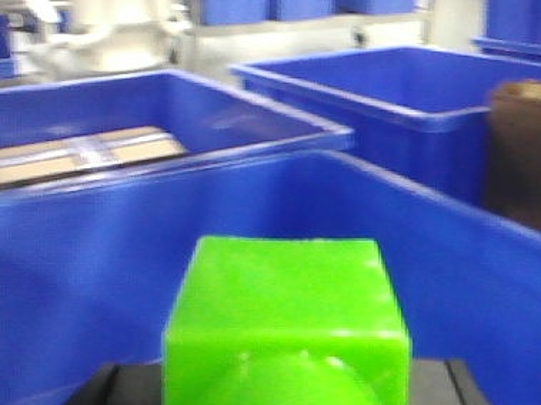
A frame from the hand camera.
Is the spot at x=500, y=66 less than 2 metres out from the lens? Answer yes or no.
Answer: Yes
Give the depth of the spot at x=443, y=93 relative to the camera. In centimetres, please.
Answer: Maybe 115.1 centimetres.
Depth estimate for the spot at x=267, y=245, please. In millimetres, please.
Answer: 112 millimetres, roughly.
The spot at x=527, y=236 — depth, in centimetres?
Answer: The spot at x=527, y=236 sits about 43.7 centimetres away.
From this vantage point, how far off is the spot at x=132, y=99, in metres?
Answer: 0.975 metres.
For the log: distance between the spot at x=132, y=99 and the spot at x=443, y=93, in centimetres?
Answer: My estimate is 50.3 centimetres.
